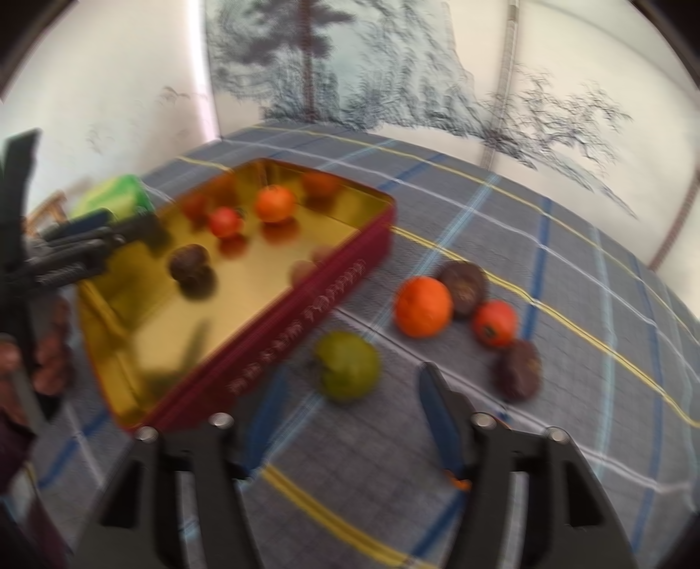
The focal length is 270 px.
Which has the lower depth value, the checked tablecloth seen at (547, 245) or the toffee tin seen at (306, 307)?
The toffee tin.
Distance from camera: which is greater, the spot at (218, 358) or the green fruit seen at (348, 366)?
The green fruit seen at (348, 366).
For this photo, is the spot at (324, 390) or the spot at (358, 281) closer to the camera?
The spot at (324, 390).
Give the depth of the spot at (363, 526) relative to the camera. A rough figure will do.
About 10 cm.
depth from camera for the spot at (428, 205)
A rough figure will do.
About 29 cm.
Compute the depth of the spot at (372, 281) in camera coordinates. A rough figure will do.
About 21 cm.
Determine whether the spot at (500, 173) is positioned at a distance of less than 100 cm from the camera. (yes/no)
Yes.
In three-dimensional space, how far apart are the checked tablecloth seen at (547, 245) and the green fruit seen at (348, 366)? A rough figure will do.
About 29 cm.
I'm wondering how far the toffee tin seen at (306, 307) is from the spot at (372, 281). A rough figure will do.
About 7 cm.
